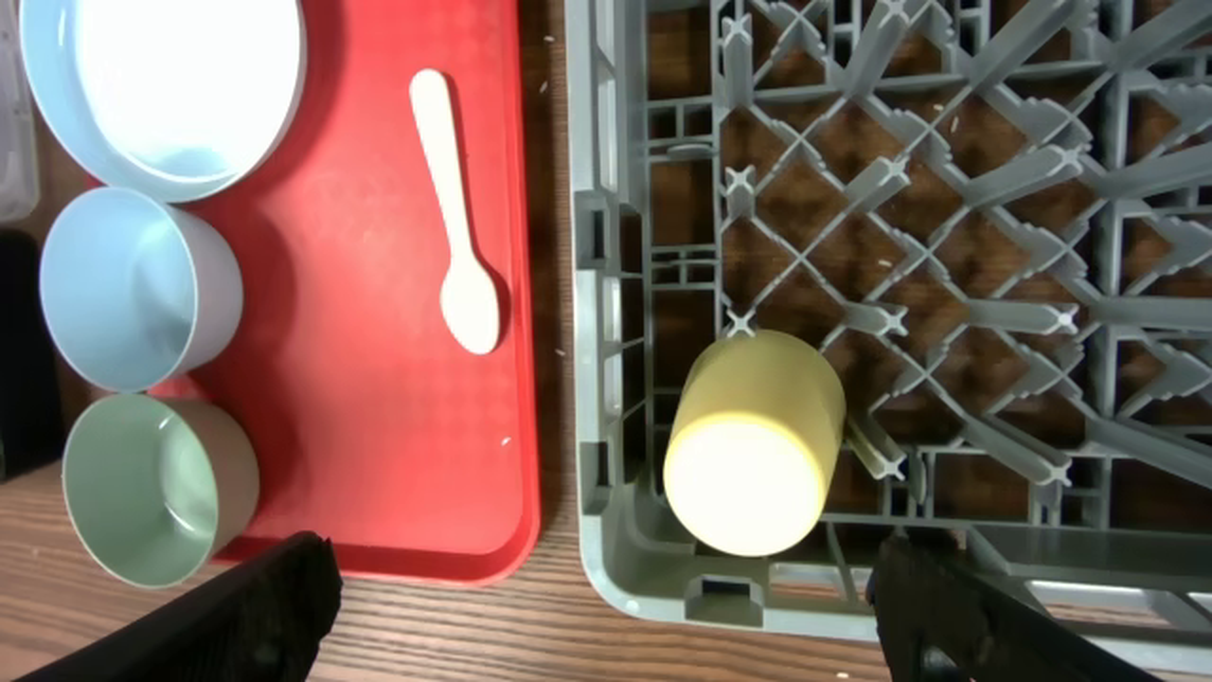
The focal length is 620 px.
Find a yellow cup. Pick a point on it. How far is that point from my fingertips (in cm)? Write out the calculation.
Where the fingertips would meet: at (598, 565), depth ≈ 9.5 cm
Yellow cup: at (754, 442), depth ≈ 21.2 cm
Ahead = object depth - fingertip depth = 21.2 - 9.5 = 11.7 cm
Right of the fingertips ≈ 5.3 cm
Down from the fingertips ≈ 0.1 cm
Distance = sqrt(ahead^2 + right^2 + down^2) = sqrt(11.7^2 + 5.3^2 + 0.1^2) = 12.8 cm
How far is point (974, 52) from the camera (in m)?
0.27
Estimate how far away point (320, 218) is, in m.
0.37
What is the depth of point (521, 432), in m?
0.35
